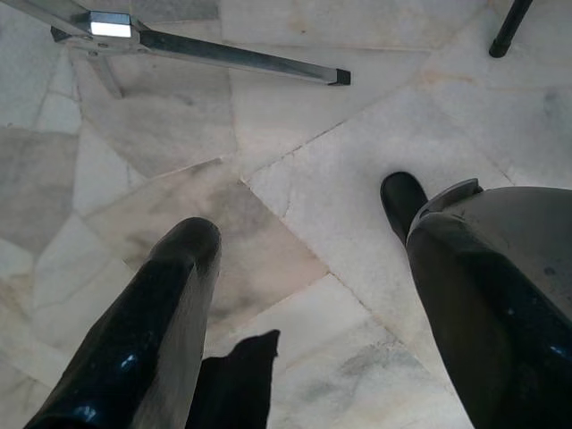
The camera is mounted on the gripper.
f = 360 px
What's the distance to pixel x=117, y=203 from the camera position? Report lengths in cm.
69.8 cm
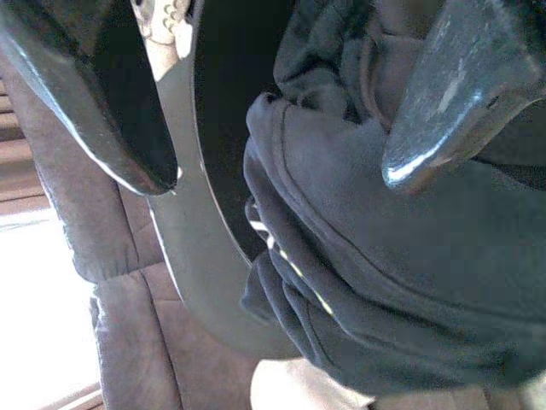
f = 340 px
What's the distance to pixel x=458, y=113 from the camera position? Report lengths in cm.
6.6 cm
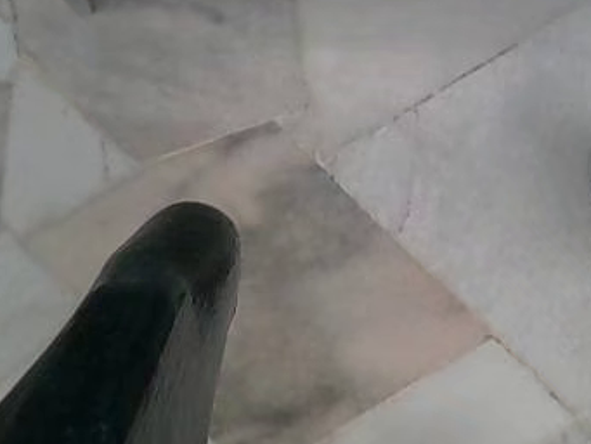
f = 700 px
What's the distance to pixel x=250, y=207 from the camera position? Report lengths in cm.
68.6 cm
